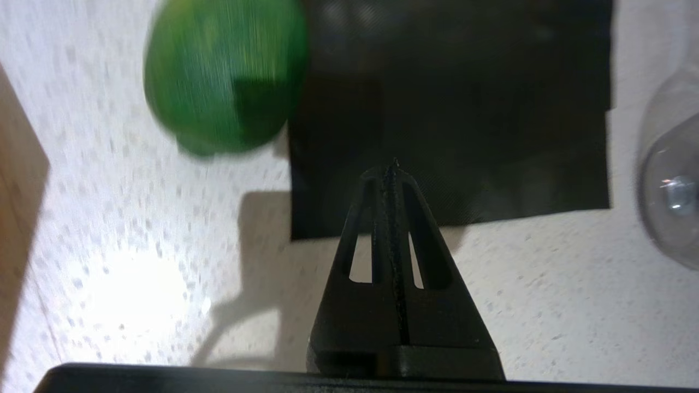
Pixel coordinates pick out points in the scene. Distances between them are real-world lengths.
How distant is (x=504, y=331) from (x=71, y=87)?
29.5 centimetres

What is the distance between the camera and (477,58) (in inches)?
9.63

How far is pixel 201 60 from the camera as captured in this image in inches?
5.27

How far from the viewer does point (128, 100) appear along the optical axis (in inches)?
6.94

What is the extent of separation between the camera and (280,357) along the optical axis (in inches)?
7.75

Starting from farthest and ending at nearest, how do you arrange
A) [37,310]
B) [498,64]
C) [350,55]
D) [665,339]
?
[665,339] → [498,64] → [350,55] → [37,310]

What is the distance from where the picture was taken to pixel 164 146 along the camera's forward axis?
0.182 m

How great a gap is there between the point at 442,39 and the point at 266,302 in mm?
201

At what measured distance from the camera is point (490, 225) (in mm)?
245

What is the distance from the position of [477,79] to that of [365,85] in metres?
0.085

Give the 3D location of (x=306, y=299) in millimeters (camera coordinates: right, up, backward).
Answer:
(-26, -59, -203)

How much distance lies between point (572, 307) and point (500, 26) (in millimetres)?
217

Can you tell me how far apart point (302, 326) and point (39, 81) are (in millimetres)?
179

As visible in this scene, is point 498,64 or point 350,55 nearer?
point 350,55

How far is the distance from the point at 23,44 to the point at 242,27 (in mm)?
113

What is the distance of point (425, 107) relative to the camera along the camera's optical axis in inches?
9.06

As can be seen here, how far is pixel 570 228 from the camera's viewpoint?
268 mm

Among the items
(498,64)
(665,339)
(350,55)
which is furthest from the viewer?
(665,339)

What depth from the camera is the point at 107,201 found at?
0.172 metres

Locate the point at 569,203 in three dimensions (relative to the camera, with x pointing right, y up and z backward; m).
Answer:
(0.168, -0.004, -0.268)

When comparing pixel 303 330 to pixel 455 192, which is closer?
pixel 303 330

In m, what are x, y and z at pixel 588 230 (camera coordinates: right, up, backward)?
(0.186, -0.025, -0.274)
